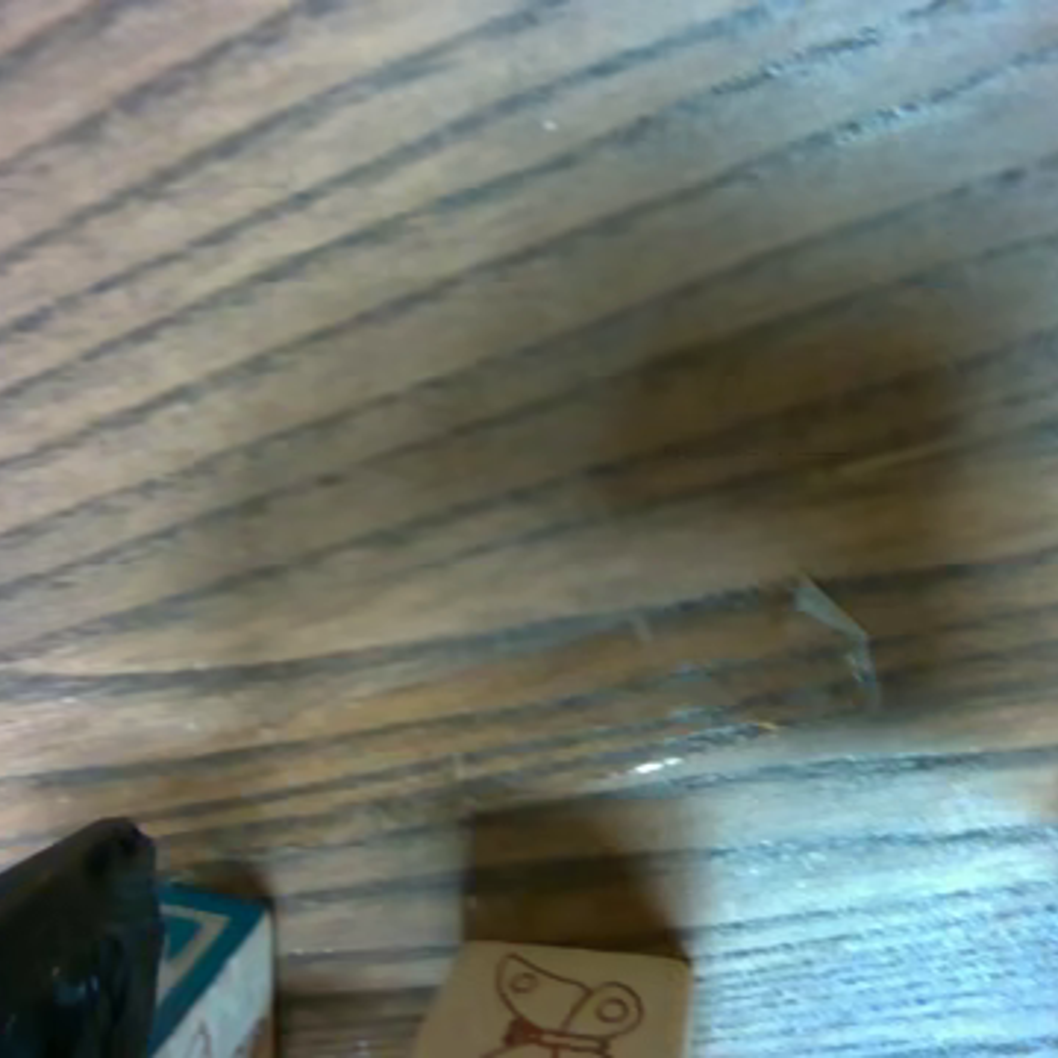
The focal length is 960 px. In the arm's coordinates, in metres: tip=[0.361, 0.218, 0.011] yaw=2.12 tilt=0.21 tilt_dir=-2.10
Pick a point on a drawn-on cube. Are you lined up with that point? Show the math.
Drawn-on cube: at (556, 1006)
Where the gripper would land: (670, 786)
Offset right in the image ≈ -0.012 m
Offset up in the image ≈ -0.024 m
Image right, in the arm's axes = (cos(yaw), sin(yaw)) = (cos(2.12), sin(2.12)) = (-0.522, 0.853)
Image up, in the arm's axes = (-sin(yaw), cos(yaw)) = (-0.853, -0.522)
Move = offset right * image right + offset up * image up = -0.012 * (-0.522, 0.853) + (-0.024) * (-0.853, -0.522) = (0.027, 0.002) m
Goal = tip + move = (0.361, 0.218) + (0.027, 0.002) = (0.388, 0.220) m
Distance to move = sqrt(0.027^2 + 0.002^2) = 0.027 m
Lined up (within 0.02 m)? 0.027 >= 0.02, so no
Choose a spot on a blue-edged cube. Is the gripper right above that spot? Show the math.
Blue-edged cube: at (213, 956)
Where the gripper would land: (670, 786)
Offset right in the image ≈ -0.053 m
Offset up in the image ≈ -0.019 m
Image right, in the arm's axes = (cos(yaw), sin(yaw)) = (cos(2.12), sin(2.12)) = (-0.522, 0.853)
Image up, in the arm's axes = (-sin(yaw), cos(yaw)) = (-0.853, -0.522)
Move = offset right * image right + offset up * image up = -0.053 * (-0.522, 0.853) + (-0.019) * (-0.853, -0.522) = (0.044, -0.035) m
Goal = tip + move = (0.361, 0.218) + (0.044, -0.035) = (0.405, 0.183) m
Distance to move = sqrt(0.044^2 + (-0.035)^2) = 0.056 m
Lined up (within 0.02 m)? 0.056 >= 0.02, so no
